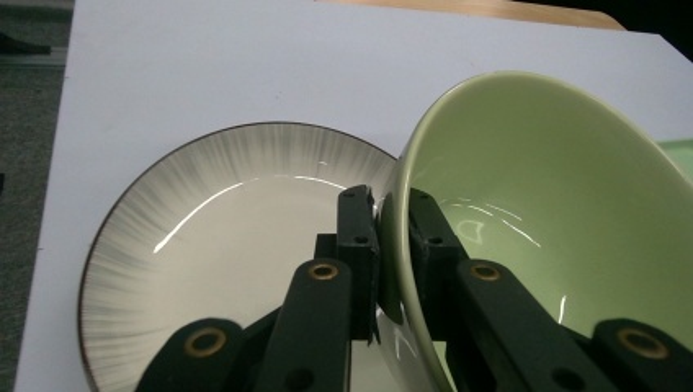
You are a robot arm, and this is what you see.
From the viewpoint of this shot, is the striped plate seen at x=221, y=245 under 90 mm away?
Nope
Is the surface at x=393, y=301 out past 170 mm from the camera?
Nope
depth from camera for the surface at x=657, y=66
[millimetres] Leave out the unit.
505
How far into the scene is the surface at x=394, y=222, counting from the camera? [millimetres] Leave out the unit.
77
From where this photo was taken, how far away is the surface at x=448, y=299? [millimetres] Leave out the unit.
72
